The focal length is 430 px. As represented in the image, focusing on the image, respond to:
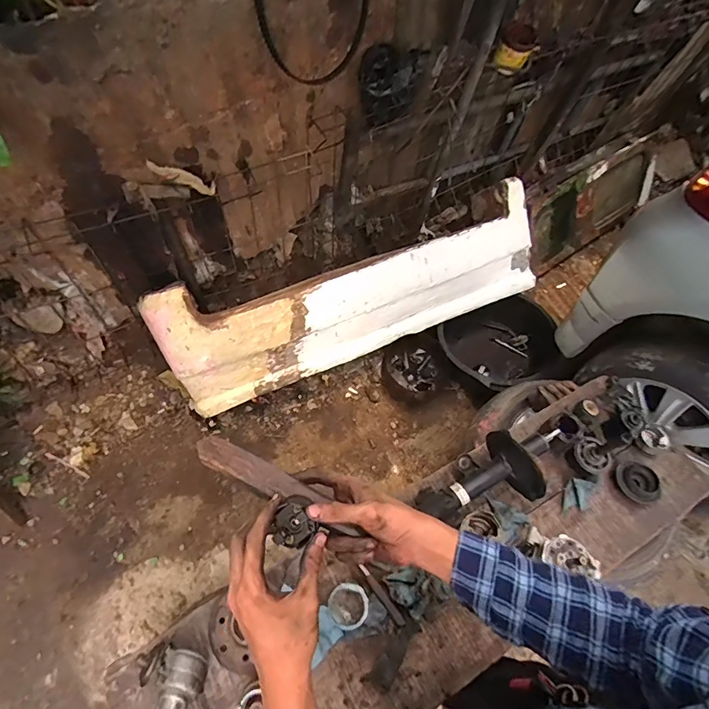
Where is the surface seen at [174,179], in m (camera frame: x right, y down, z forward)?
(-0.425, -0.414, 1.013)

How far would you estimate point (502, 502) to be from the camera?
933 millimetres

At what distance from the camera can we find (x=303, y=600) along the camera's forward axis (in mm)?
372

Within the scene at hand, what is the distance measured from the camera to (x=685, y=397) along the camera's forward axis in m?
1.195

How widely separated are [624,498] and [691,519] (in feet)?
2.153

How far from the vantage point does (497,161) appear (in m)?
1.795

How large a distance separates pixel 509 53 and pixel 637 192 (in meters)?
1.467

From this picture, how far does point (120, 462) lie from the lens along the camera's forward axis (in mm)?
1367

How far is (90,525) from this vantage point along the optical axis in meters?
1.266

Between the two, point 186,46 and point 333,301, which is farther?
point 333,301

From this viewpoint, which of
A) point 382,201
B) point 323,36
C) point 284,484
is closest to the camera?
point 284,484

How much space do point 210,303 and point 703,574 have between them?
1853 millimetres

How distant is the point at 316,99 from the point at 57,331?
99.7cm

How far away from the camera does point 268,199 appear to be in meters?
1.260

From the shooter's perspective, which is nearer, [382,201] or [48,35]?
[48,35]

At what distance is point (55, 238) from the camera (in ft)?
3.435

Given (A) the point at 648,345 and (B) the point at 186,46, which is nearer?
(B) the point at 186,46

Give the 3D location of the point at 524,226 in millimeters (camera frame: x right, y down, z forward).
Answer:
(644, -486, 1626)

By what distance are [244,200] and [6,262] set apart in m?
0.601

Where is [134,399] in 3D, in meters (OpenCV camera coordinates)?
(-0.742, 0.151, 1.444)

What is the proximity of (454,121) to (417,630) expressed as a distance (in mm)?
1260

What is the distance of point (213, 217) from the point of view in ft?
4.004

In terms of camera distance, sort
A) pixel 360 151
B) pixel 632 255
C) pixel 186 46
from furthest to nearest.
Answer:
pixel 360 151 → pixel 632 255 → pixel 186 46
